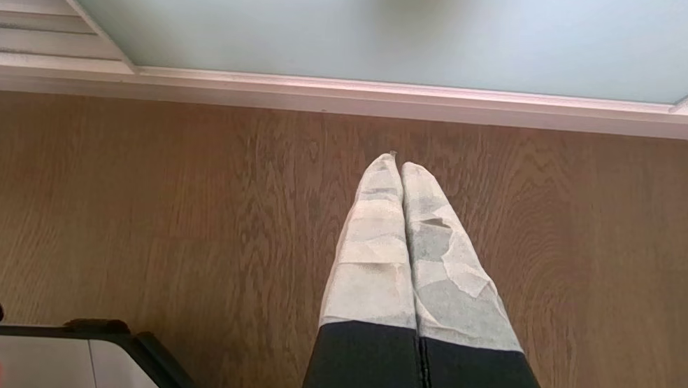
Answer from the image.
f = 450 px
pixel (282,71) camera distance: 0.672 m
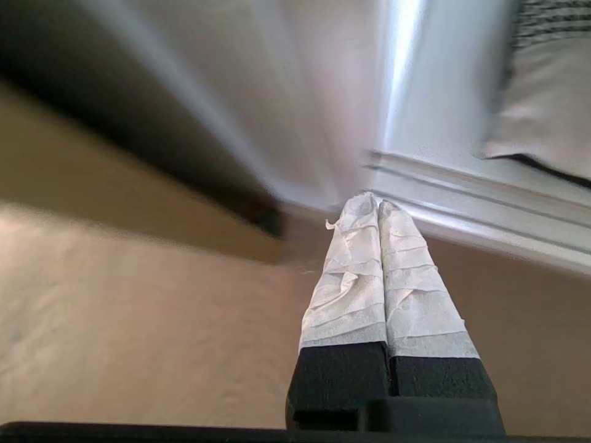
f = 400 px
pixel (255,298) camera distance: 0.735 m
